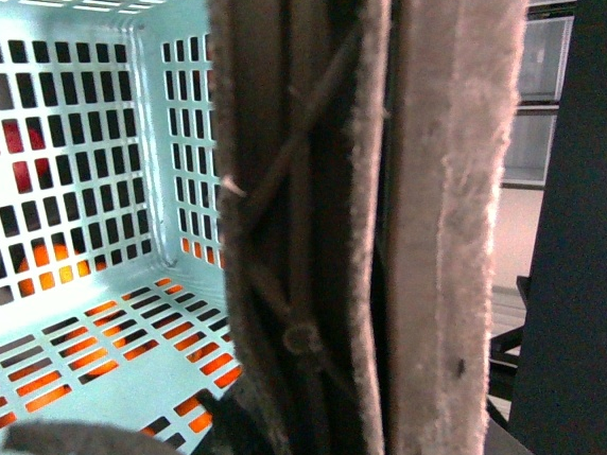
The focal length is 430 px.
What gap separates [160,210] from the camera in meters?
0.36

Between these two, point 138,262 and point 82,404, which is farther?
point 138,262

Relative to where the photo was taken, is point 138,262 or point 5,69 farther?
point 138,262

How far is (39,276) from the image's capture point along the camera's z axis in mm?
302

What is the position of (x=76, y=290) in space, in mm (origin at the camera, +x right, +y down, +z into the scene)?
(-179, 49, 326)

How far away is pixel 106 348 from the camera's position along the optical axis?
28.4 centimetres

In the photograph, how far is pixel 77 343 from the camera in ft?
0.95

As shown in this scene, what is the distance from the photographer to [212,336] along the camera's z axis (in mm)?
299

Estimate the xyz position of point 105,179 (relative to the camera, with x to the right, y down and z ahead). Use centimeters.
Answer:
(-15.4, -3.7, 32.3)

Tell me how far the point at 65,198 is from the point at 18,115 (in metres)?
0.06

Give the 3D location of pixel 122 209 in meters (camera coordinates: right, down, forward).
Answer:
(-0.148, -0.015, 0.341)

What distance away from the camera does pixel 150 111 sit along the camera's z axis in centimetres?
32.7

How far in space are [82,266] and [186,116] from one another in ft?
0.47

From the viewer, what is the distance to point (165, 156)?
337mm

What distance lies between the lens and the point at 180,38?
0.972ft

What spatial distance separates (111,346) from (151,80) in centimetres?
19.8

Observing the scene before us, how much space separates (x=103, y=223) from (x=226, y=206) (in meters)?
0.29

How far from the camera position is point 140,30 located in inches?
12.05

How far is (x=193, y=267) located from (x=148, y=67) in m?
0.16

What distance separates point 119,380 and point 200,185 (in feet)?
0.49
